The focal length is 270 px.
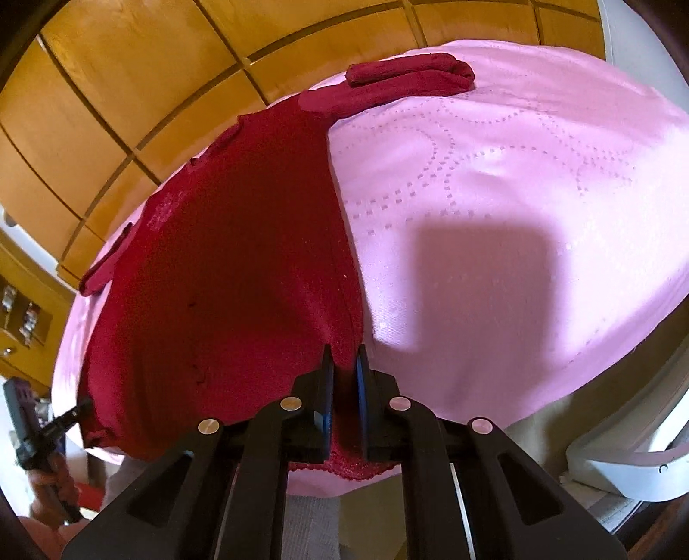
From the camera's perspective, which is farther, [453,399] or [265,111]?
[265,111]

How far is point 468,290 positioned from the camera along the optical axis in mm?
118

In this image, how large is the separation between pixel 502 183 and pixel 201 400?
247 millimetres

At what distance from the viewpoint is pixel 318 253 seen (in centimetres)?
17.0

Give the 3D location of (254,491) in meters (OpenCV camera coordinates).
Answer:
(-0.021, 0.048, 0.046)

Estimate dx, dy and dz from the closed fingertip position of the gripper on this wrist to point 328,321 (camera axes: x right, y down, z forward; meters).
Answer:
(-0.009, -0.019, 0.011)

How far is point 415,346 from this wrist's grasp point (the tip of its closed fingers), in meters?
0.035

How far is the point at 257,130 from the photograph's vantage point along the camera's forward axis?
13.38 inches

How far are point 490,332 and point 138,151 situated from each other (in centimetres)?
84.2

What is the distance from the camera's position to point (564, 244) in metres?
0.104

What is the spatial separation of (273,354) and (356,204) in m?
0.111

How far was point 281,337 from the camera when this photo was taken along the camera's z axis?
0.504ft

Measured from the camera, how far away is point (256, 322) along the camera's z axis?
0.167 m

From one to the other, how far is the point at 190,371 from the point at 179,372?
1.6 centimetres

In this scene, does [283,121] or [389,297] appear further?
[283,121]

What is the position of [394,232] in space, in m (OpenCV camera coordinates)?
(0.029, -0.032, 0.151)

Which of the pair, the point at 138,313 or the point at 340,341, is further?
the point at 138,313

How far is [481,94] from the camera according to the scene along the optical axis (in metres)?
0.211

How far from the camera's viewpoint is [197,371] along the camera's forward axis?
0.170m

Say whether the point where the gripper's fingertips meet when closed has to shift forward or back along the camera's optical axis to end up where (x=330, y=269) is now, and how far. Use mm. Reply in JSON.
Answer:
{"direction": "forward", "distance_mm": 31}

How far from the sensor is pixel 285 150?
25.4 centimetres

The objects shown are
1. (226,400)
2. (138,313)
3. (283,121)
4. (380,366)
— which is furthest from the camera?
(283,121)

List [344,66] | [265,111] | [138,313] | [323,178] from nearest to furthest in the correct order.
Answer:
1. [323,178]
2. [138,313]
3. [265,111]
4. [344,66]

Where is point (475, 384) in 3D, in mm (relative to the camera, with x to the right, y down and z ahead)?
(58, 43, 102)

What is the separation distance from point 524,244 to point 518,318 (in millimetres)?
41

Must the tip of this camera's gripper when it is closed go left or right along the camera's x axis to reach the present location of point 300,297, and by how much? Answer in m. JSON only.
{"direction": "left", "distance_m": 0.027}

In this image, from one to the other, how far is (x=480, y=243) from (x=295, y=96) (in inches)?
16.49
